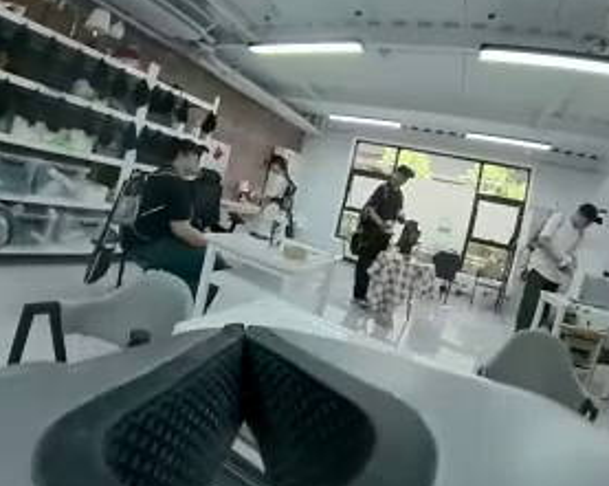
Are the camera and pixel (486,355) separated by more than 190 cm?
yes
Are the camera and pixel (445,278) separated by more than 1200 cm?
no
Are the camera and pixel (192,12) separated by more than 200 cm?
yes
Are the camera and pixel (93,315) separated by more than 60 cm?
yes
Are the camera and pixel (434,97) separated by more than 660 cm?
no
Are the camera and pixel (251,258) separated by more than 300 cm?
no
